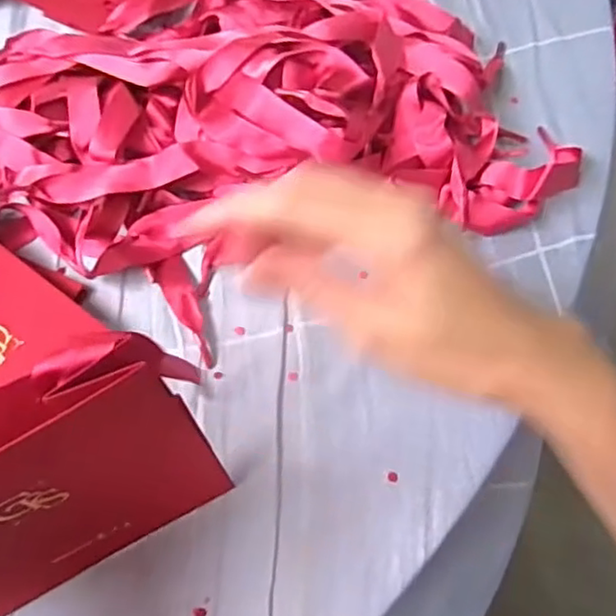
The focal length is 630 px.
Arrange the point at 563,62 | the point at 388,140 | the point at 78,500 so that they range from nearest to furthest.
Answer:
the point at 78,500 < the point at 388,140 < the point at 563,62

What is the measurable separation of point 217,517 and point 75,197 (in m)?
0.214

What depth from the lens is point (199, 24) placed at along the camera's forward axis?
1.466 feet

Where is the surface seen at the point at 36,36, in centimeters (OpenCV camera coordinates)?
(-18.6, -18.4, 43.2)

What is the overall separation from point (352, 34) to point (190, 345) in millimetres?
226

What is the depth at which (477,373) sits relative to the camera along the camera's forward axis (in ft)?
0.762

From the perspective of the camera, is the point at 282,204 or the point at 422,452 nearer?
the point at 282,204

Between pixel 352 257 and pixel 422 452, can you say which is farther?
pixel 422 452

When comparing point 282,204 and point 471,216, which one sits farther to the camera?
point 471,216

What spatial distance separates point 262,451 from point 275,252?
0.142 metres

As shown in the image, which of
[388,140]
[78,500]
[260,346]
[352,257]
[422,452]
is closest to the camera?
[352,257]

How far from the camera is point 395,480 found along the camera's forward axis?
324 millimetres

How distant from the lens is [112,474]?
260mm

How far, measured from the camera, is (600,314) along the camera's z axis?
4.955 ft

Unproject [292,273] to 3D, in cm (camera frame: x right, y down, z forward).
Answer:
(-0.6, -1.2, 23.2)

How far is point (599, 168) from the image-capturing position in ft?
1.358

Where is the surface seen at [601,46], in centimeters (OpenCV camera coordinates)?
(20.6, -18.3, 46.2)

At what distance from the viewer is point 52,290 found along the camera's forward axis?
375mm

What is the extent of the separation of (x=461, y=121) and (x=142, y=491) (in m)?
0.299

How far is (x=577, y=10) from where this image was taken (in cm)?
48.9

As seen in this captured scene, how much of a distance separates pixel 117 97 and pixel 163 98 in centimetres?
2.9

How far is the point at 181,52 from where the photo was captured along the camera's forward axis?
415 millimetres

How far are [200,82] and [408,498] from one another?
28.1 cm
